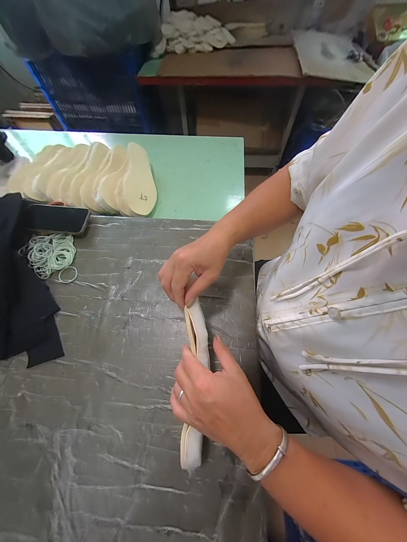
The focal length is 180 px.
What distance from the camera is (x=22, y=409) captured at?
1.033ft

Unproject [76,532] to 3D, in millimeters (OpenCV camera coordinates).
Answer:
(-173, 359, 250)

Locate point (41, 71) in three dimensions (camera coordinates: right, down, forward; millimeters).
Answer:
(-1047, -1293, 1180)

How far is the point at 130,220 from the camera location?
47.5cm

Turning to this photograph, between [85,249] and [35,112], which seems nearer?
[85,249]

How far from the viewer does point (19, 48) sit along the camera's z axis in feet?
3.513

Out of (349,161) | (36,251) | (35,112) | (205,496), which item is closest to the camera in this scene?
(349,161)

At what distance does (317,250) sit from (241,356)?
0.745 feet

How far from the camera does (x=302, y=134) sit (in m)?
1.255

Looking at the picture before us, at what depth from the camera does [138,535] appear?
0.809 ft

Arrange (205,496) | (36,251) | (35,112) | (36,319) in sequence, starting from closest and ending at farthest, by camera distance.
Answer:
(205,496) < (36,319) < (36,251) < (35,112)

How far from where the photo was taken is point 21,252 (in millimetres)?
441

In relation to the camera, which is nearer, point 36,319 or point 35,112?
point 36,319

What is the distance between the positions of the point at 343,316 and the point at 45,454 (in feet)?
1.557

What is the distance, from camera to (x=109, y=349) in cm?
35.2

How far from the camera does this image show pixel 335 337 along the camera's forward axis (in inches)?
7.67

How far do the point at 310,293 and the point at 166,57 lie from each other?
5.521 feet

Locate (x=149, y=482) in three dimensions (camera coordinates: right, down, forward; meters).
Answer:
(-0.079, 0.311, 0.268)

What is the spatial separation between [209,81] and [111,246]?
1171 mm

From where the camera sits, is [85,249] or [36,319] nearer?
[36,319]

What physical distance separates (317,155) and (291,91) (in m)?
1.289

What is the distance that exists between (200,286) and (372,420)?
0.723 ft

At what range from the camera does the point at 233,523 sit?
0.246 meters
